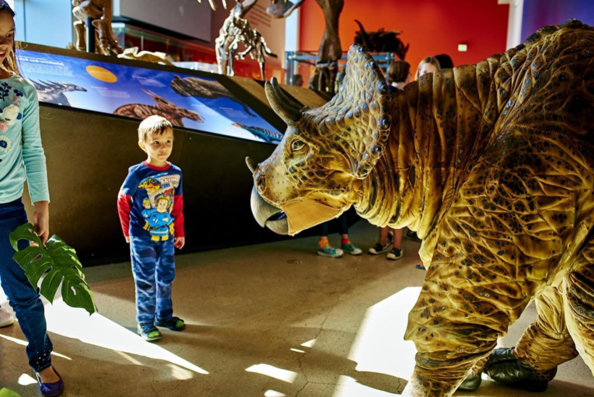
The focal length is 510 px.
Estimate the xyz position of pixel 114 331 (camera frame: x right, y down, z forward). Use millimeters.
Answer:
(-1043, 761, 2930)

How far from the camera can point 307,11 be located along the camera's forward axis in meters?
12.0

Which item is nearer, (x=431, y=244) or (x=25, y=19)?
(x=431, y=244)

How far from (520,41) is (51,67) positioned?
23.3 feet

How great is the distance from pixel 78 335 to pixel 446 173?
226 centimetres

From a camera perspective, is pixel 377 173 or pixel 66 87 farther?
pixel 66 87

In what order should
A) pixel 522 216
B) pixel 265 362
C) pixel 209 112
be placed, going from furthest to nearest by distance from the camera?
pixel 209 112, pixel 265 362, pixel 522 216

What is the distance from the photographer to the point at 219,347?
2.78 m

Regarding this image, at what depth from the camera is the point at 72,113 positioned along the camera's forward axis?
12.0 feet

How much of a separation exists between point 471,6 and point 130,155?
9.71 metres

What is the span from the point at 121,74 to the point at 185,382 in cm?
283

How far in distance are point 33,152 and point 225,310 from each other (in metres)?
1.65

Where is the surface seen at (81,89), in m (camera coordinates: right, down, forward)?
(-1.62, -0.82, 3.84)

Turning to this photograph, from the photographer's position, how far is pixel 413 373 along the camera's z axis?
62.2 inches

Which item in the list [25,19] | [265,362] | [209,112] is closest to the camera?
[265,362]

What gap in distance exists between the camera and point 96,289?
357 cm

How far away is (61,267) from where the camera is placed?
1.73 metres

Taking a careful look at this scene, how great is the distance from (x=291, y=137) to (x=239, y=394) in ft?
4.09

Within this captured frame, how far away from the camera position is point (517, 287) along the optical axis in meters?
1.37

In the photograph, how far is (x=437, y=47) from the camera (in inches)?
450

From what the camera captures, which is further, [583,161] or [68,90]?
[68,90]

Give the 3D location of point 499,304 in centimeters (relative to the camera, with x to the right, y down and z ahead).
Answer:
(55, 29, 138)

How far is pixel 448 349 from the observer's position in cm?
145
